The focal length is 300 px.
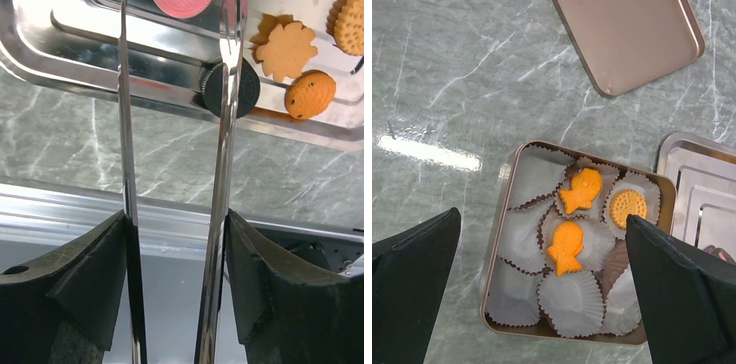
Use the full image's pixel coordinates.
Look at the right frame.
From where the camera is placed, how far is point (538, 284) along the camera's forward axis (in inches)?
12.02

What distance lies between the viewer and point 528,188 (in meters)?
0.33

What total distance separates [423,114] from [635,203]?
0.26m

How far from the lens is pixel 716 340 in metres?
0.07

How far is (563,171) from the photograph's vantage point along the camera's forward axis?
328 mm

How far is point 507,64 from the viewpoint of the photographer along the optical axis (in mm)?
339

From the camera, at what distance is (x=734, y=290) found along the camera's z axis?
0.197ft

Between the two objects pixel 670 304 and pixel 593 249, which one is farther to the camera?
pixel 593 249

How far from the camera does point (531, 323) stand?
0.982ft

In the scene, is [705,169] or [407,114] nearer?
[407,114]

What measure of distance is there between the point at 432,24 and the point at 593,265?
1.037 ft

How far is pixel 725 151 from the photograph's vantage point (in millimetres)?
414

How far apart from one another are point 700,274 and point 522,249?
0.867ft

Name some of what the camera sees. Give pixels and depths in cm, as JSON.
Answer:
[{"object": "tin", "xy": [500, 228], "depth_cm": 27.8}]

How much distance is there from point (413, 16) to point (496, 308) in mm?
320

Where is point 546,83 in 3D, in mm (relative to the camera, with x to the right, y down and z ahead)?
(-9, -116, 352)

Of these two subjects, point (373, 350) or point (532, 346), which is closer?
point (373, 350)

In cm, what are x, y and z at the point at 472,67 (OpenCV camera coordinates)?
(-9.1, -12.7, 32.7)
